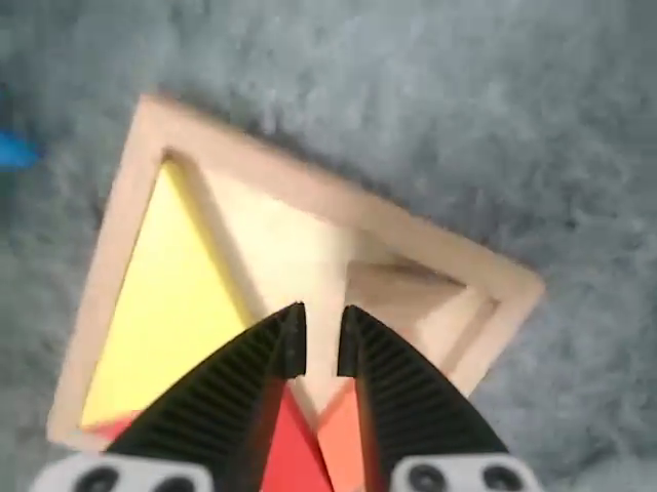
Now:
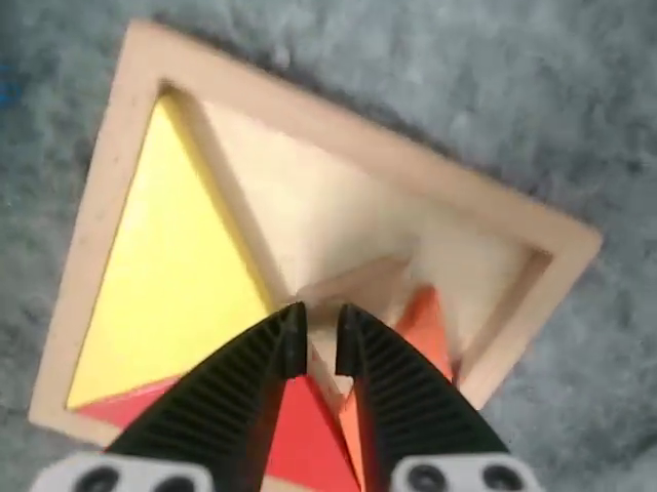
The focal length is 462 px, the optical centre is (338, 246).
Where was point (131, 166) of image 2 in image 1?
[139, 222]
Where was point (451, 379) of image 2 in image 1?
hidden
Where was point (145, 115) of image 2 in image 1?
[151, 178]
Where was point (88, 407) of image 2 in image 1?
[99, 425]
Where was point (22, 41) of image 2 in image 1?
[44, 114]
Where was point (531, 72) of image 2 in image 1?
[480, 146]
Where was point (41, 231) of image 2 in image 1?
[58, 271]
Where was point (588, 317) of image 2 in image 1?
[537, 348]
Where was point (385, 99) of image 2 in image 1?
[357, 166]
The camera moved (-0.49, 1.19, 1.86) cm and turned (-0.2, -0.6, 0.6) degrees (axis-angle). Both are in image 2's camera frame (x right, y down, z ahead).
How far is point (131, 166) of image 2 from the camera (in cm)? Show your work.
Match in image 1: (139, 222)
Lens distortion: small
Corrected for the turn = (139, 222) rotated by (0.2, 0.6, -0.6) degrees = (144, 223)
Disparity in y = 223 - 166 = 57 px
Pixels from centre = 223 - 246 = -23 px
Depth = (focal length × move down - pixels from centre × move ahead) / disparity = (462 × 1.19 - (-23) × 1.86) / 57 = (549.78 - (-42.78)) / 57 = 592.56 / 57 = 10.4 cm
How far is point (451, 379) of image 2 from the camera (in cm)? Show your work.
Match in image 1: hidden, so can't triangulate
Depth by eye ≈ 13.2 cm
